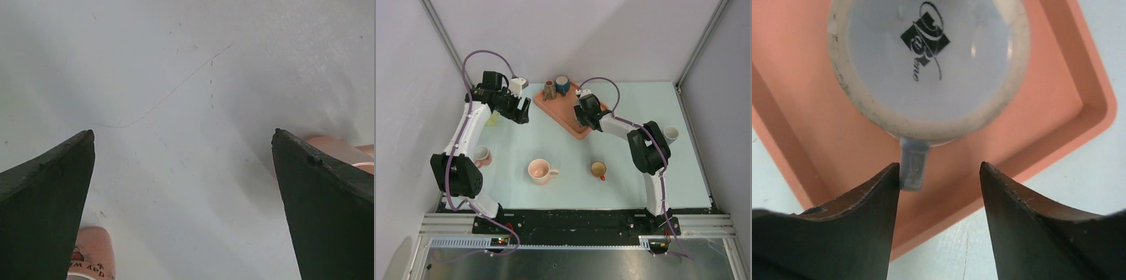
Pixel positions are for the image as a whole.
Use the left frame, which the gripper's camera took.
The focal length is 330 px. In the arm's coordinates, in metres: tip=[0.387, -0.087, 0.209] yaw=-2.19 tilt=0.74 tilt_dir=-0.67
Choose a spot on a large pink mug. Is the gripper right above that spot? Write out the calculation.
Large pink mug: pixel (357, 157)
Where the gripper would land: (176, 87)
Gap right in the image: about 0.162 m
Gap up in the image: about -0.057 m
Image right, in the arm's axes = (cos(yaw), sin(yaw)) = (cos(-2.19), sin(-2.19)) = (-0.580, -0.814)
Image up, in the arm's axes = (-sin(yaw), cos(yaw)) = (0.814, -0.580)
Move = gap right * image right + gap up * image up = 0.162 * (-0.580, -0.814) + (-0.057) * (0.814, -0.580) = (-0.140, -0.099) m
New position = tip + move = (0.387, -0.087) + (-0.140, -0.099) = (0.247, -0.186) m
Distance to move = sqrt((-0.140)^2 + (-0.099)^2) = 0.171 m
Lined up (within 0.02 m)? 0.171 >= 0.02, so no
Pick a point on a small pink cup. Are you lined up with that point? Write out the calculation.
Small pink cup: pixel (94, 272)
Where the gripper would land: (176, 87)
Gap right in the image: about -0.075 m
Gap up in the image: about -0.154 m
Image right, in the arm's axes = (cos(yaw), sin(yaw)) = (cos(-2.19), sin(-2.19)) = (-0.580, -0.814)
Image up, in the arm's axes = (-sin(yaw), cos(yaw)) = (0.814, -0.580)
Move = gap right * image right + gap up * image up = -0.075 * (-0.580, -0.814) + (-0.154) * (0.814, -0.580) = (-0.082, 0.150) m
New position = tip + move = (0.387, -0.087) + (-0.082, 0.150) = (0.305, 0.063) m
Distance to move = sqrt((-0.082)^2 + 0.150^2) = 0.171 m
Lined up (within 0.02 m)? 0.171 >= 0.02, so no
